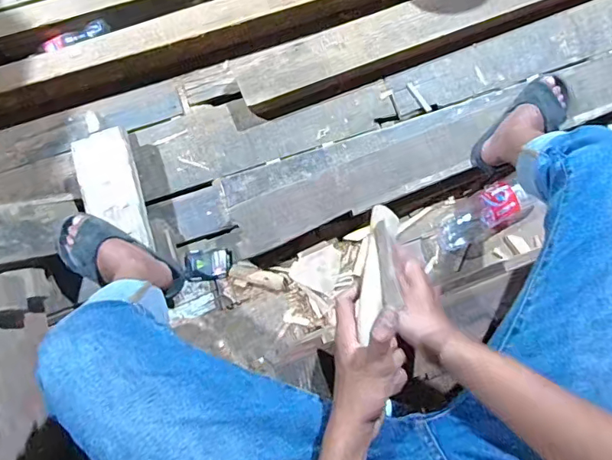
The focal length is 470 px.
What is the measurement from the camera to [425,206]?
108.1 centimetres

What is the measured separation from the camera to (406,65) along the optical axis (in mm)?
1127

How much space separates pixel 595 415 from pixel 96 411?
0.454 metres

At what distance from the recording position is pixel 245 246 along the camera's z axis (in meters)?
1.027

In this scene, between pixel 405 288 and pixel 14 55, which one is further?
pixel 14 55

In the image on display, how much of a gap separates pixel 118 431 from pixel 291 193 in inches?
25.12

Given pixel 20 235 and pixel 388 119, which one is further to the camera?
pixel 388 119

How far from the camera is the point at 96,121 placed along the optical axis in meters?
1.045

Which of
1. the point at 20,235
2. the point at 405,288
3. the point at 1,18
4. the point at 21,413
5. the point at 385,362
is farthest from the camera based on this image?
the point at 1,18

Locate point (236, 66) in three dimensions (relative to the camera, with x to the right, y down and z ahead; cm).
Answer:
(-17.1, -40.6, 113.1)

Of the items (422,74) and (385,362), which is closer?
(385,362)

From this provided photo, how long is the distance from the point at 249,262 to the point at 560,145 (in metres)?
0.691

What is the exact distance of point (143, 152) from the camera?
1.125 m

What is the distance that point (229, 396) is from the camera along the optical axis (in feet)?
1.658

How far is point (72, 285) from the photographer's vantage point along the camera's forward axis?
1.055 meters

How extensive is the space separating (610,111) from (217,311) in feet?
3.334

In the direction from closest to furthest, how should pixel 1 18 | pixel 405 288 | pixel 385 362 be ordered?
pixel 385 362 → pixel 405 288 → pixel 1 18

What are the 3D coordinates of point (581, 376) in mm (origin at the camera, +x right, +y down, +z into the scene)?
(277, 145, 487)

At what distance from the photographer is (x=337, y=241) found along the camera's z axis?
1094 millimetres

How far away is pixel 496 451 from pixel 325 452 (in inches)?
6.74

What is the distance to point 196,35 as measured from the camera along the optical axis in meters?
1.070

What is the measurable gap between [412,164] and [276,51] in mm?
421

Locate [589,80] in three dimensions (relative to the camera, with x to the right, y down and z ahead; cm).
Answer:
(64.7, -34.2, 102.0)
